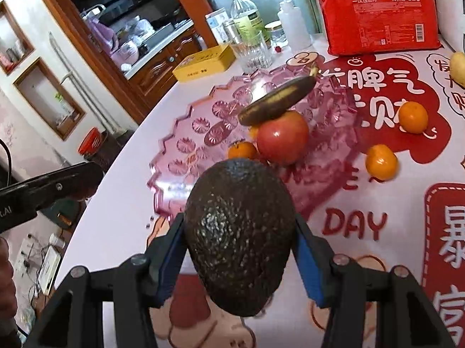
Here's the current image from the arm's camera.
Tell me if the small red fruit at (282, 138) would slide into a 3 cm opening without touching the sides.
no
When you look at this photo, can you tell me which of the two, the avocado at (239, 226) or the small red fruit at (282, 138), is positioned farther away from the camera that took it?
The small red fruit lies farther out.
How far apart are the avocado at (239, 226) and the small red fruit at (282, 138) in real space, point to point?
0.169 m
